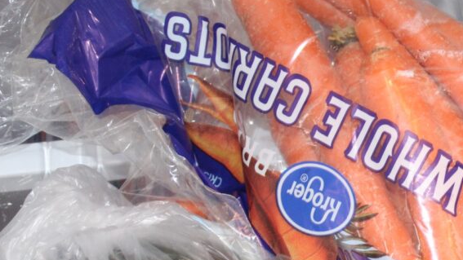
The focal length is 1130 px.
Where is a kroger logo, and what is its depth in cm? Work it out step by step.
Position in the image: (316, 199)
Opposite edges: (280, 177), (350, 221)
Size in pixels = √((350 − 280)² + (221 − 177)²) = 83 px
True size ≈ 3.9 cm
Depth = focal length × true size / size in pixels = 1130 × 3.9 / 83 = 53.1 cm
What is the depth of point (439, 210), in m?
0.516
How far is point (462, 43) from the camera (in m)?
0.553
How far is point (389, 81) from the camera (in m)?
0.522
